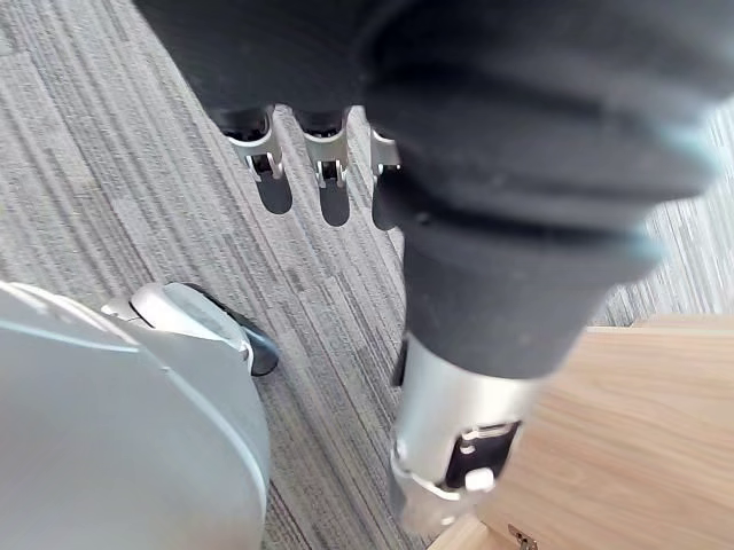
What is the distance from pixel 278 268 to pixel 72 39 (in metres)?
0.431

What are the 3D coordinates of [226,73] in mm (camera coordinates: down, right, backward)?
(-39, -28, -66)

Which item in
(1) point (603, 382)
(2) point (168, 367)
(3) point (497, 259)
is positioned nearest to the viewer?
(3) point (497, 259)

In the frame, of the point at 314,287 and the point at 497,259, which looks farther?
the point at 314,287

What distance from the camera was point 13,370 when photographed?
0.133 metres

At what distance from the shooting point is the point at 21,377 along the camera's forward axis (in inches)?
5.26

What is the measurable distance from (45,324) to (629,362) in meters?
0.498

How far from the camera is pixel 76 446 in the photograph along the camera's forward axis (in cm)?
13.5

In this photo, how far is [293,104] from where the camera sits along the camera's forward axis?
0.071 m

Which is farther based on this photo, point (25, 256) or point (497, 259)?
point (25, 256)

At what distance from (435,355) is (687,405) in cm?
42.5

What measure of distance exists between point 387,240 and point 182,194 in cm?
37.4

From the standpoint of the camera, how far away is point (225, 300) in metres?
0.566

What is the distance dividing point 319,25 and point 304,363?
60.8cm

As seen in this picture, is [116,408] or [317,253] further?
[317,253]

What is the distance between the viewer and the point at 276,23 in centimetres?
5.2

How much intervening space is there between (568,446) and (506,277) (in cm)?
54.8

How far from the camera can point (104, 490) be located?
0.135 m

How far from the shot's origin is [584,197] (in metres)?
0.045

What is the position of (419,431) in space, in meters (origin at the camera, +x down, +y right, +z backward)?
(0.037, 0.010, -0.088)

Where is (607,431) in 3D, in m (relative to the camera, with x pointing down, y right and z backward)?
(0.182, 0.283, -0.432)

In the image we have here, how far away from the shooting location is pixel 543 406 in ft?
1.659

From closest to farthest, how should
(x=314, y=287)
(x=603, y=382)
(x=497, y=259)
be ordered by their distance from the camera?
1. (x=497, y=259)
2. (x=603, y=382)
3. (x=314, y=287)
